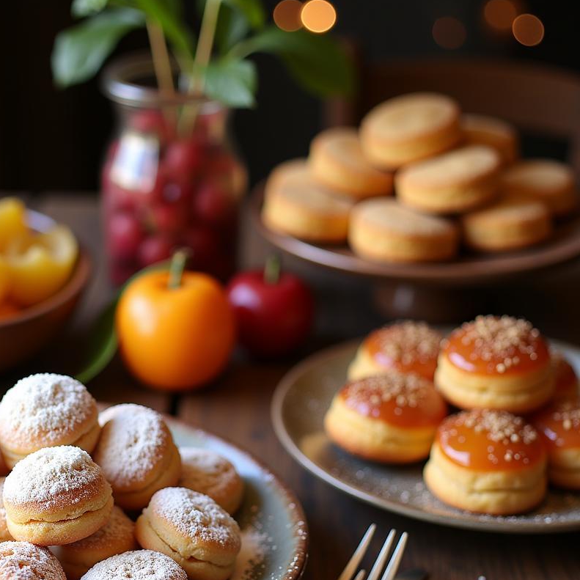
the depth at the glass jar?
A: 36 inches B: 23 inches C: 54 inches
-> A
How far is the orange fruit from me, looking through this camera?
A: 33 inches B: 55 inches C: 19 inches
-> A
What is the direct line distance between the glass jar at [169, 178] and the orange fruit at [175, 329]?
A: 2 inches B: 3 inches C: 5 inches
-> C
